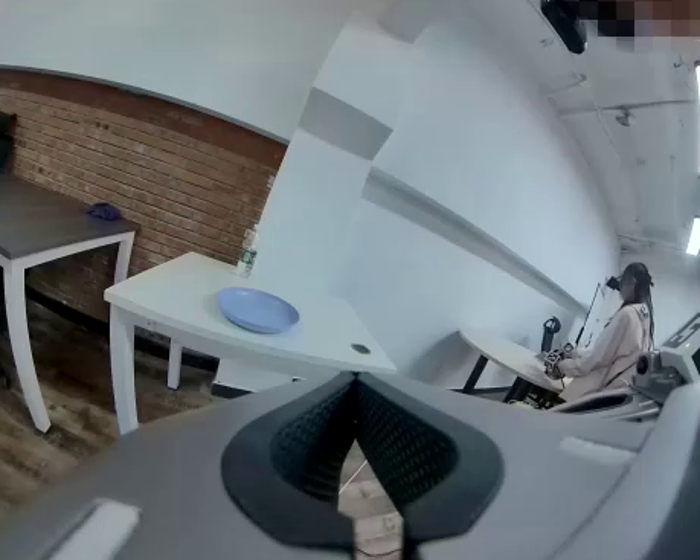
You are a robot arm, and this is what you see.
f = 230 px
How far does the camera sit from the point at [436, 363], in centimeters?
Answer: 183.3 cm
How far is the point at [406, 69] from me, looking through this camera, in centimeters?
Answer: 81.9 cm
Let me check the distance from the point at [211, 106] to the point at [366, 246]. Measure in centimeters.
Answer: 111.0 cm
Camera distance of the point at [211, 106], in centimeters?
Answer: 81.0 cm
